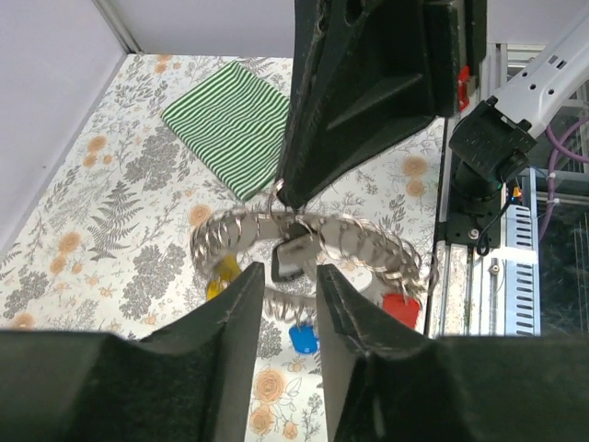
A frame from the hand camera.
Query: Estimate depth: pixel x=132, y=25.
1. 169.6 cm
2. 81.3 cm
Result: 2
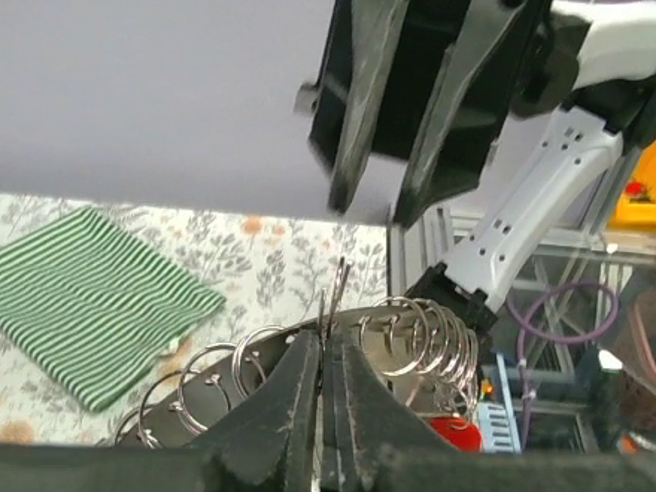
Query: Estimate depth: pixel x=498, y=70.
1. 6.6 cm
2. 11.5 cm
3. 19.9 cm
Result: 3
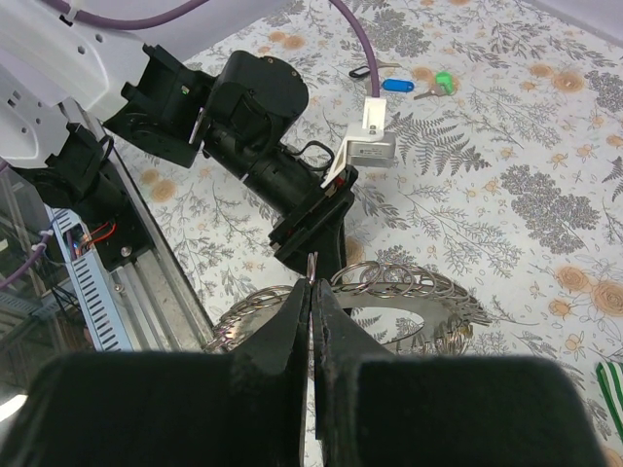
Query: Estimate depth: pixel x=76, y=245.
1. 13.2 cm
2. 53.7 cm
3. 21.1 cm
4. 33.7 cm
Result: 2
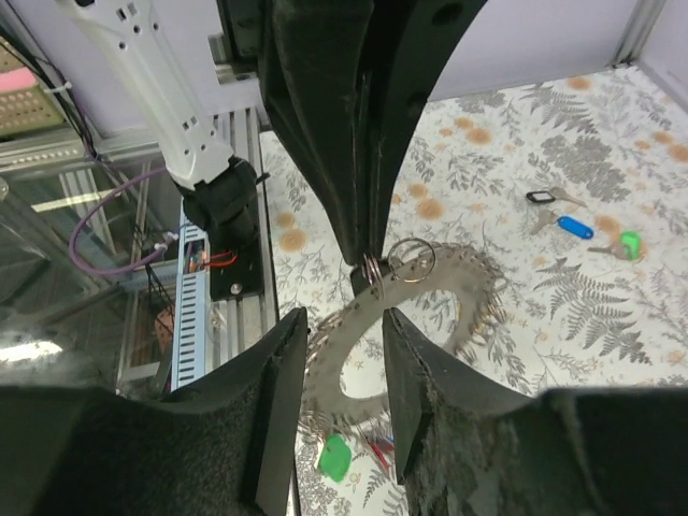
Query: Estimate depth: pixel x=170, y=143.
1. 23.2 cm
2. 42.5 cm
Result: 2
